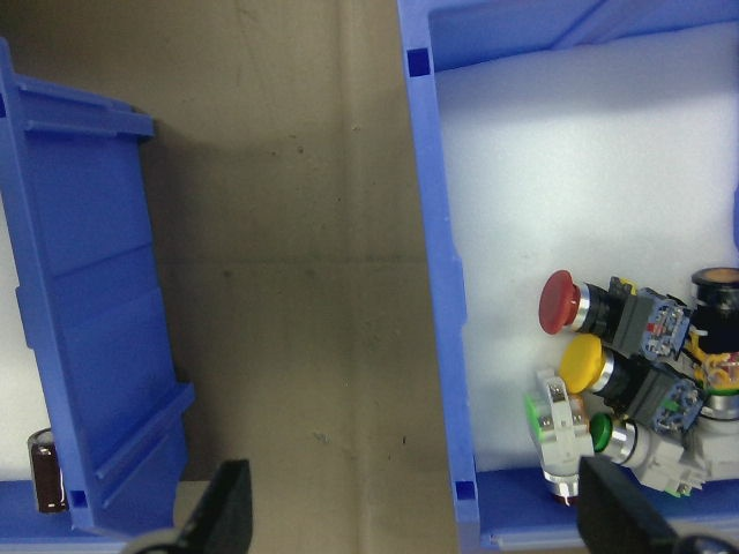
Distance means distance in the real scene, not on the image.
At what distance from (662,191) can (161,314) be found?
0.340 metres

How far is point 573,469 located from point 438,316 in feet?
0.510

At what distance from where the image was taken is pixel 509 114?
0.321 metres

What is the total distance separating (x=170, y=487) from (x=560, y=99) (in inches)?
14.17

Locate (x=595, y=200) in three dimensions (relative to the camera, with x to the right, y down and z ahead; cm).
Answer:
(13.6, -4.7, 32.8)

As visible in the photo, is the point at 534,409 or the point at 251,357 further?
the point at 251,357

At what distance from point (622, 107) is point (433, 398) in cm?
22.6

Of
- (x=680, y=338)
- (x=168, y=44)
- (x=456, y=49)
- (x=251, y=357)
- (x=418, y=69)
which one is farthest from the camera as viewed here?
(x=251, y=357)

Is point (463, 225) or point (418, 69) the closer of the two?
point (418, 69)

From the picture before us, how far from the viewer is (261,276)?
0.375m

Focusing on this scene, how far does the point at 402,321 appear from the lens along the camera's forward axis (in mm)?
373

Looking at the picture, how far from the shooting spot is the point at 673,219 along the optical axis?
32.7 cm

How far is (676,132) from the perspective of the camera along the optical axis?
0.317 meters

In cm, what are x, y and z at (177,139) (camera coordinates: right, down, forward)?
(-13.3, -9.2, 36.0)

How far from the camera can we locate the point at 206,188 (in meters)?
0.365

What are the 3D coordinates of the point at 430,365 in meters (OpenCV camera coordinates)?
(0.040, 0.063, 0.379)

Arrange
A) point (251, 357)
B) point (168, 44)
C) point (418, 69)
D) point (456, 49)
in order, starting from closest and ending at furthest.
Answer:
point (418, 69), point (456, 49), point (168, 44), point (251, 357)

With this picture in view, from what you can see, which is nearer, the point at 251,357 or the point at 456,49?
the point at 456,49

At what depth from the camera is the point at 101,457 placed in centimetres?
28.2

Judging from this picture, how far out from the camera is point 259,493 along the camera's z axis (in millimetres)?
410

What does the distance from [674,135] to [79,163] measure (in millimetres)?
341

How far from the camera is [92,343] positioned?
0.287 m

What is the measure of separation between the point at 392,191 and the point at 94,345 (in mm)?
200
